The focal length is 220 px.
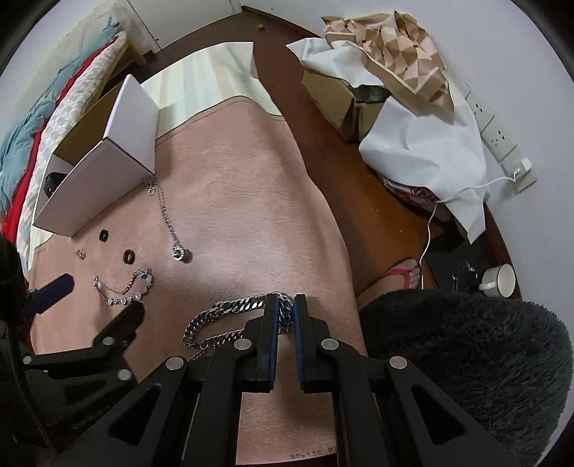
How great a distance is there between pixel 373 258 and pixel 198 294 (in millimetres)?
502

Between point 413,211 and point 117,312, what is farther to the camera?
point 413,211

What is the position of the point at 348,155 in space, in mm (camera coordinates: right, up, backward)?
(199, 280, -637)

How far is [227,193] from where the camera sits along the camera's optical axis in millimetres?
163

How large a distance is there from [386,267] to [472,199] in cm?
29.0

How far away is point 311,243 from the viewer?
148mm

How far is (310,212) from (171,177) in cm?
13.0

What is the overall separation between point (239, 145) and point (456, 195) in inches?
18.10

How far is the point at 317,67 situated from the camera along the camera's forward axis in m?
0.499

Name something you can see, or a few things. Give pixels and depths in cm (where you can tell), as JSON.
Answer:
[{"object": "sandal", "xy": [407, 280], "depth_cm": 49.6}, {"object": "white mug", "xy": [500, 280]}, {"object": "power strip", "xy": [502, 140]}, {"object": "patterned paper bag", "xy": [394, 61]}, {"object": "thick silver curb chain", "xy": [219, 316]}]

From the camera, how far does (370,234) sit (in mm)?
570

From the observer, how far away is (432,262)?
509 mm

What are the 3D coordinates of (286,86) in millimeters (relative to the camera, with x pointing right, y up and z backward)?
(5, 667, -766)

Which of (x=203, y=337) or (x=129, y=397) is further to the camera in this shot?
(x=203, y=337)

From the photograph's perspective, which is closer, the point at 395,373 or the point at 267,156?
the point at 395,373

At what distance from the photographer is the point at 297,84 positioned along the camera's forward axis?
76.2 cm

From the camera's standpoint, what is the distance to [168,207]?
171mm

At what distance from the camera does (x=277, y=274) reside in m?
0.143
